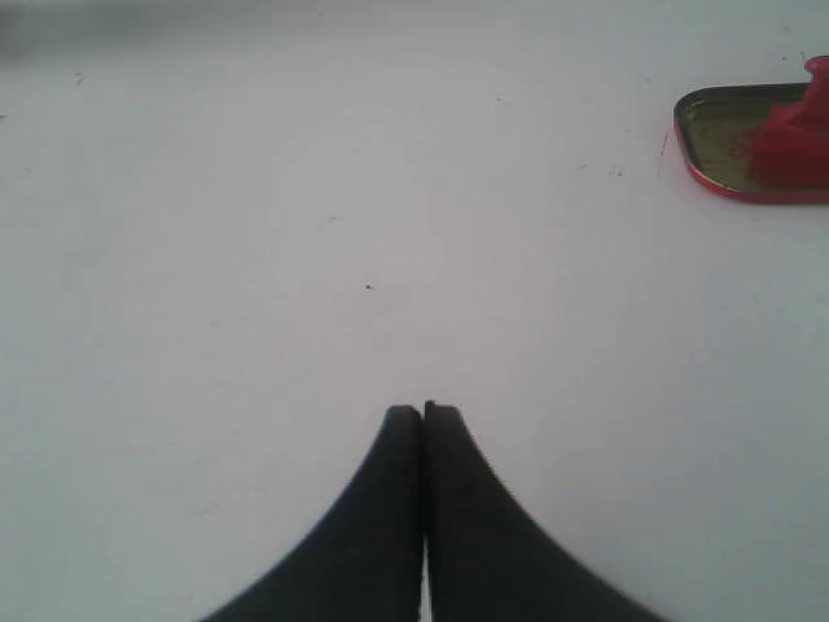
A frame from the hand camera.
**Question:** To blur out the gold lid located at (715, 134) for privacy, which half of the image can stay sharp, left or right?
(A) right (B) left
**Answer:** B

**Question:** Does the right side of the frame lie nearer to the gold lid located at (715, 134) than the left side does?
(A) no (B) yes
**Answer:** B

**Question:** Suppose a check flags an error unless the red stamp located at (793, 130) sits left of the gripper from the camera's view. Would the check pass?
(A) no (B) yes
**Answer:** A

